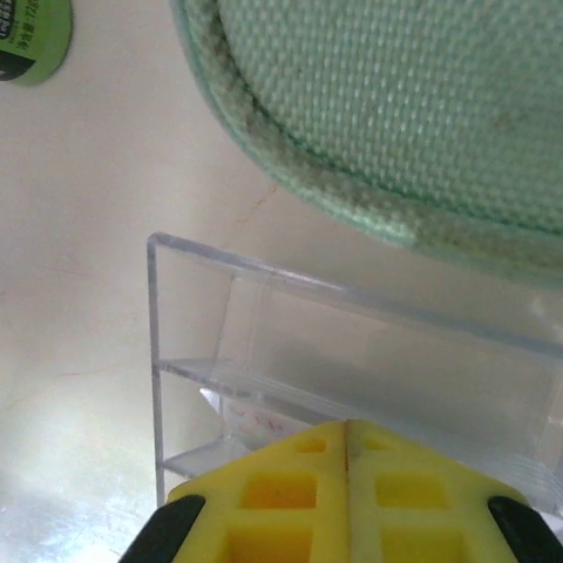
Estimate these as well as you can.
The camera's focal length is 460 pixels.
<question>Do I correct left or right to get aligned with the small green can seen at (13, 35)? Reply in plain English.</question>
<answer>Compared with the jaws, the small green can seen at (13, 35) is off to the left.</answer>
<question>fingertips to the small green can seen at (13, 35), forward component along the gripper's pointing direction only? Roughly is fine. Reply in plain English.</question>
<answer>Along the gripper's pointing direction, the small green can seen at (13, 35) lies ahead of the fingertips by 102 mm.</answer>
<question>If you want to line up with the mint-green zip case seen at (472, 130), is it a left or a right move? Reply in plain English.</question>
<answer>The mint-green zip case seen at (472, 130) lies to the gripper's right.</answer>
